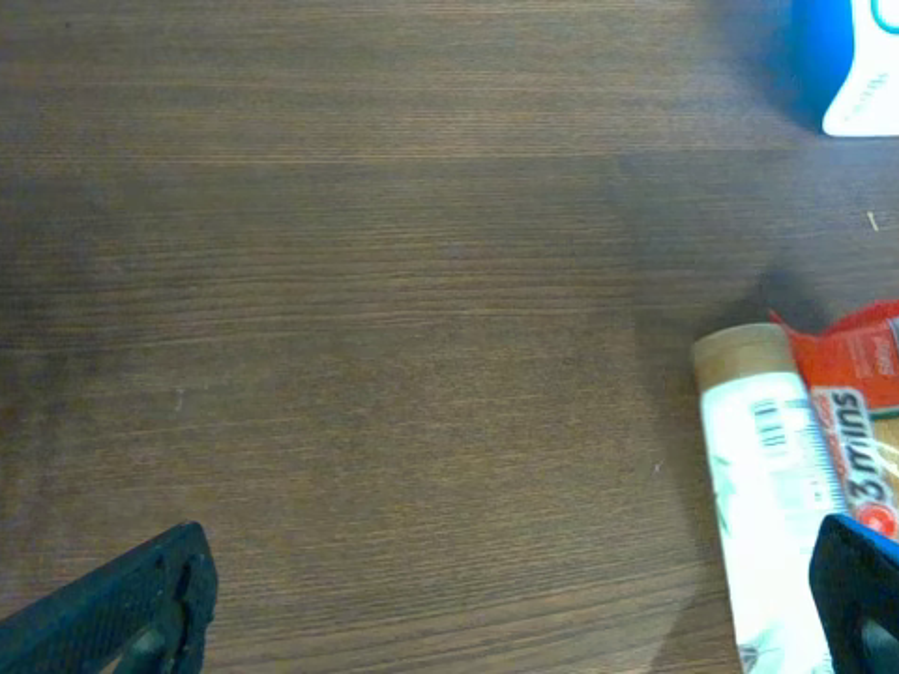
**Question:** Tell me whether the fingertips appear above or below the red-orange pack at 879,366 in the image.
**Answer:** below

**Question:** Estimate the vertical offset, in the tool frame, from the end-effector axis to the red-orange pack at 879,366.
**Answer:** 6.7 centimeters down

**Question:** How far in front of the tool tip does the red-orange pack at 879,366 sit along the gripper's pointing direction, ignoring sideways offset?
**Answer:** around 18.3 centimeters

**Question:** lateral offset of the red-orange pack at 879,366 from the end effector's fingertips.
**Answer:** 17.3 centimeters right

